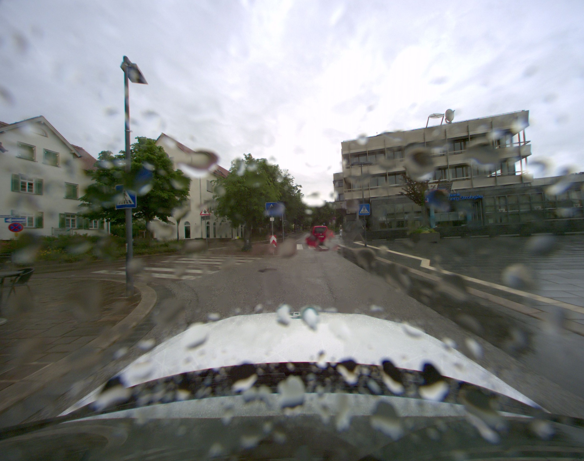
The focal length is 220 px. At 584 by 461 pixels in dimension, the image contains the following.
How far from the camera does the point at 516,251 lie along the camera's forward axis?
10.0 meters

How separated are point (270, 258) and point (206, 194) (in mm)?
23900

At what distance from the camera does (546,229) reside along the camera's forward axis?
17726 mm

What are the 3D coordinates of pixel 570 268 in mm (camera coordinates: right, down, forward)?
(8006, 1136, 6374)

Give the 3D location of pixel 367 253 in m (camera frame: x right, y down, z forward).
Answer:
(4.22, 1.40, 12.98)

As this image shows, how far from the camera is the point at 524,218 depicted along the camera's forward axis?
2331cm

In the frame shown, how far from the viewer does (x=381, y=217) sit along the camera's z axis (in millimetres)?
27314

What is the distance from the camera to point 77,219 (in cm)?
2000

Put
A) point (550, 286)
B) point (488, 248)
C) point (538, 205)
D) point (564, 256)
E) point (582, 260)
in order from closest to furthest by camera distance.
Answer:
1. point (550, 286)
2. point (582, 260)
3. point (564, 256)
4. point (488, 248)
5. point (538, 205)

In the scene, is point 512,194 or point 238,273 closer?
point 238,273

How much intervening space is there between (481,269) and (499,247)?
7.08 m

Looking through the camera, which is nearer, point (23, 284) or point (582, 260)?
point (23, 284)

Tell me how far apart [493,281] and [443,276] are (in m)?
1.12

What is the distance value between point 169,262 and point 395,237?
18469mm

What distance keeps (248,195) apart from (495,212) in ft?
87.3

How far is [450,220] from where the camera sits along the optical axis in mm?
26097

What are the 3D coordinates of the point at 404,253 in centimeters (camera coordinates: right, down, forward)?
(583, 128, 1172)

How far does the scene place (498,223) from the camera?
78.0 ft

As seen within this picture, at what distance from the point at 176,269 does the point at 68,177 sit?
19.3 meters

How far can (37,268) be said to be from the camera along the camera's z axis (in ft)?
17.5

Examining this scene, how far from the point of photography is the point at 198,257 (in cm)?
1362

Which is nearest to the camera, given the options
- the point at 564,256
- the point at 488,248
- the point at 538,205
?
the point at 564,256

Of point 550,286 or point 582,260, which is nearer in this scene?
point 550,286
